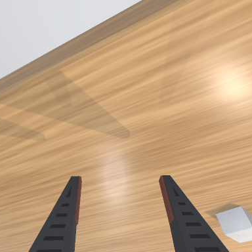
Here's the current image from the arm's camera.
The axial distance from the jaws to the block at (x=239, y=225) is 1.0 cm.
The left/right gap between the gripper fingers and the block at (x=239, y=225) measures 12.6 cm to the right.
